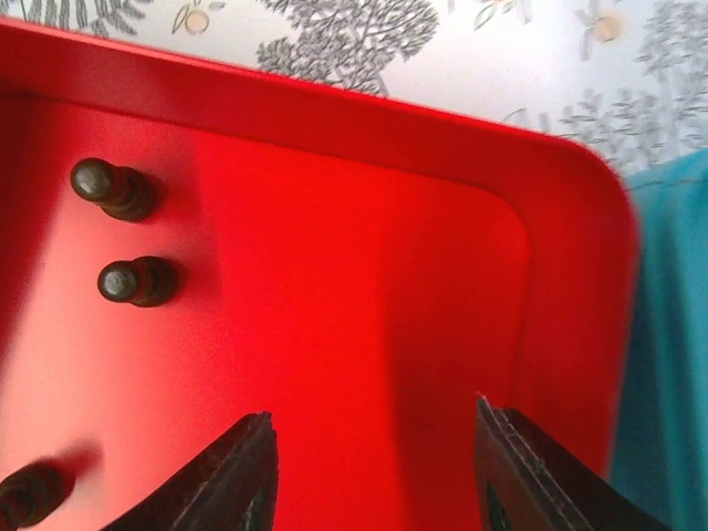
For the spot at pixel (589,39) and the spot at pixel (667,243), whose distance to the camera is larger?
the spot at pixel (589,39)
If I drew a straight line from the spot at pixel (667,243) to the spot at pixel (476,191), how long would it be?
around 6.3 cm
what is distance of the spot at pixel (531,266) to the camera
around 15.4 cm
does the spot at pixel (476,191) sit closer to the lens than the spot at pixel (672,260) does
nope
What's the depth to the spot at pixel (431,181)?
around 15.4 cm
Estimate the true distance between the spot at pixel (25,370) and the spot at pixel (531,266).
around 15.9 cm
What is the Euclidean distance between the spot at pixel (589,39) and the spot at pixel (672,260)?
around 10.1 cm
